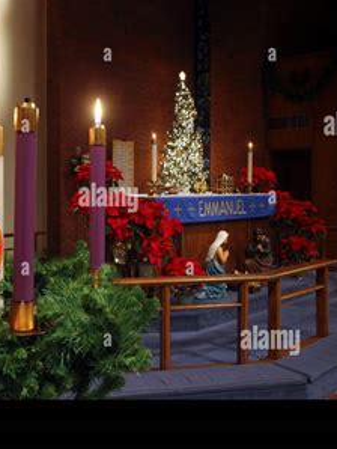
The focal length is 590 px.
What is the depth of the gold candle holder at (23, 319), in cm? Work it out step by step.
Edge pixels: (22, 301), (22, 334)
True span ≈ 6.5 cm
Span in pixels = 334 - 301 = 33 px
Distance = focal length · true span / span in pixels = 590 · 6.5 / 33 = 116.2 cm
